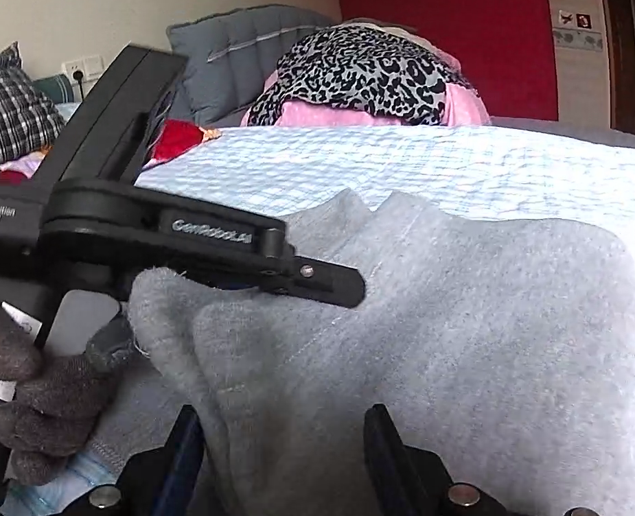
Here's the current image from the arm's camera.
### Say how much deeper the spot at pixel column 366, row 83 sits than the spot at pixel column 390, row 132. [centimeters] Leave out the unit.
36.8

### I'd like the distance from the camera to the spot at pixel column 434, row 132. [centimeters] Leave out the unit.
73.9

### What distance separates the spot at pixel column 222, row 68 from the camera (centimeters)? Leave out the unit.
154.8

### how far away is the spot at pixel column 222, row 68 from the spot at pixel column 559, row 100
[centimeters] Leave out the unit.
292.9

### Taking depth into account, what's the distance between the spot at pixel column 390, row 132 and the spot at pixel column 149, row 392 (centimeters)? Leave out the unit.
70.6

### What distance is the spot at pixel column 149, row 392 from the camera at (centimeters)? Leave out the unit.
17.4

### Let me know the depth of the spot at pixel column 215, row 176. [centimeters] Leave out the unit.
67.1

### Give the depth of the spot at pixel column 559, row 100 relative to the camera. [centimeters] Leave out the unit.
303.4

